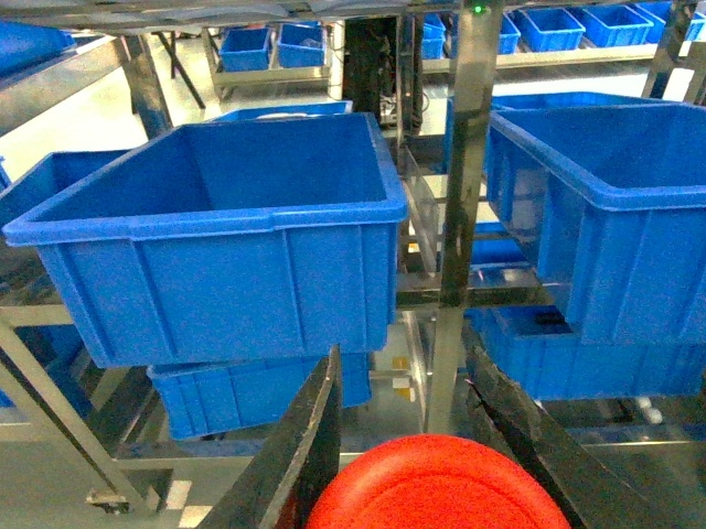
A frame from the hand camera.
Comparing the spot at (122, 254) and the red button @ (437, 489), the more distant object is the spot at (122, 254).
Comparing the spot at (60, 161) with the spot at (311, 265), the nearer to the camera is the spot at (311, 265).
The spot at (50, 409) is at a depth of 779 mm.
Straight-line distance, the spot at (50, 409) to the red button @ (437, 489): 932 mm.
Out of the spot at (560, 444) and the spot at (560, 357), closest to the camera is the spot at (560, 444).
